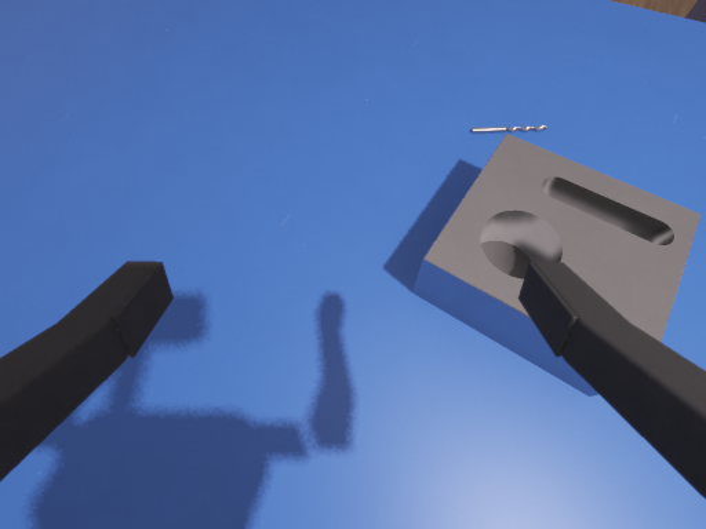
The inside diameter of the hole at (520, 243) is 5 cm.
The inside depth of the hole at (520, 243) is 4 cm.
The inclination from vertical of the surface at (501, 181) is 90 deg.
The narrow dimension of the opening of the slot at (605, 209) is 2 cm.
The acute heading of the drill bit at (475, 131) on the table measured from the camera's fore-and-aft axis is 88 deg.
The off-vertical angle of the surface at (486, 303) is 0 deg.
